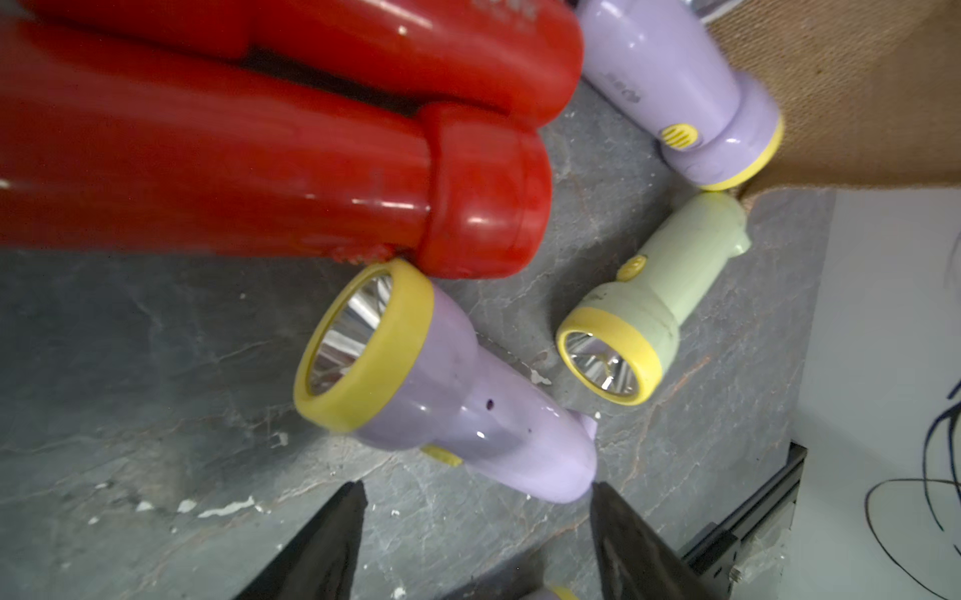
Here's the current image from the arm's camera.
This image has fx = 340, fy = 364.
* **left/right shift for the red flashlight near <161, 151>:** Left by 5.5 cm
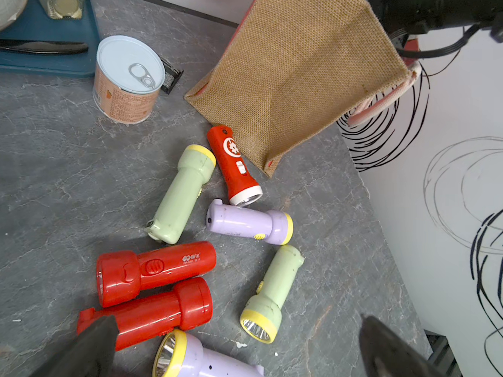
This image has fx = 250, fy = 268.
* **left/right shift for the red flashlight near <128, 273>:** Left by 10.0 cm
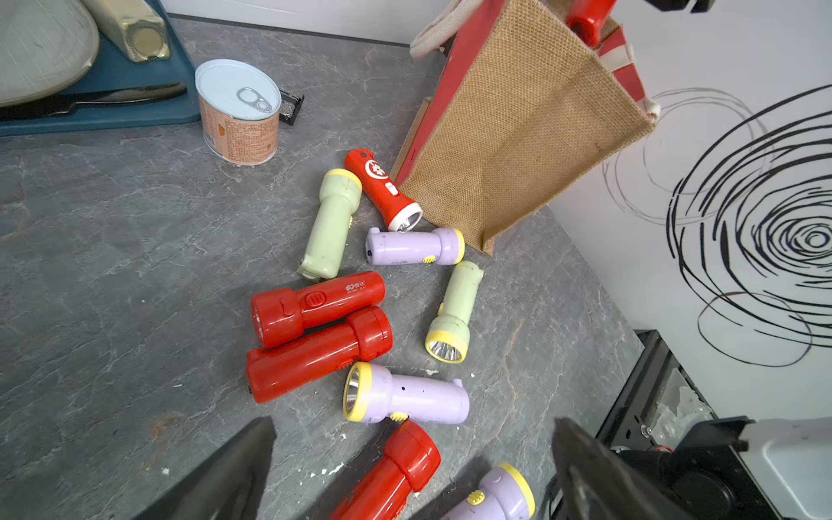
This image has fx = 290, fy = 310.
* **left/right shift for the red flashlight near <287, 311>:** Left by 10.3 cm
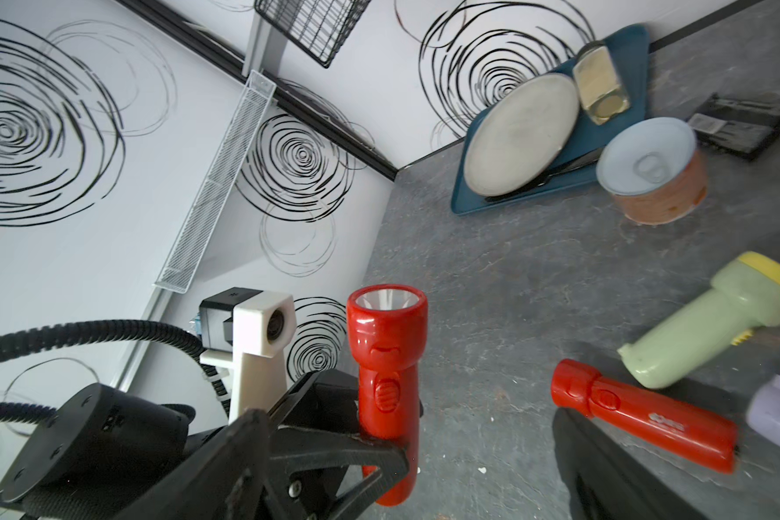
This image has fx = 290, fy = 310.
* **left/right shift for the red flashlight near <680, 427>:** Right by 19.2 cm
